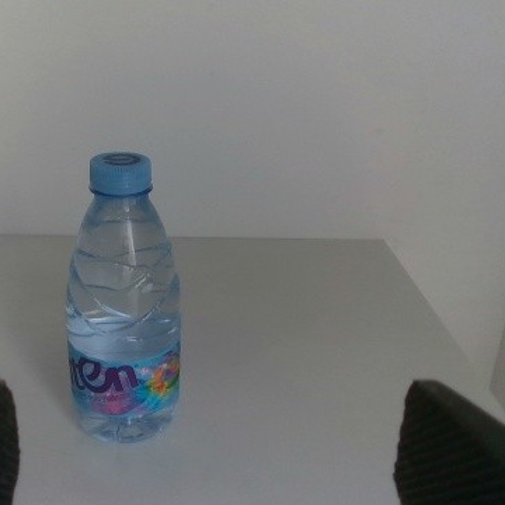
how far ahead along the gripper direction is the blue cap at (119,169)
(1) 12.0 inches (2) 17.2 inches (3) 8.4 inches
3

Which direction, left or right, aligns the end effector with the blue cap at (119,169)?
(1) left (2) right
1

